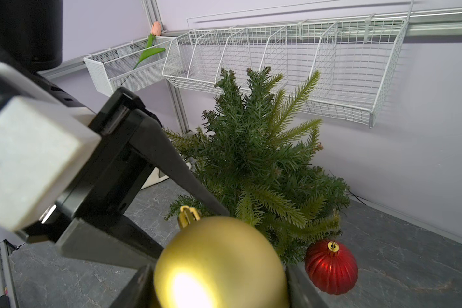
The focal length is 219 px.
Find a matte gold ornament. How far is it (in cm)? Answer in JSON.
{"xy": [218, 287], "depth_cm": 7.1}
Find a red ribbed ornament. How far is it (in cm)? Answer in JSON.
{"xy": [331, 267], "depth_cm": 24.0}
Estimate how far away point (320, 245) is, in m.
0.26
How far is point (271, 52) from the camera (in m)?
0.54
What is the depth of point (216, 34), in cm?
63.6
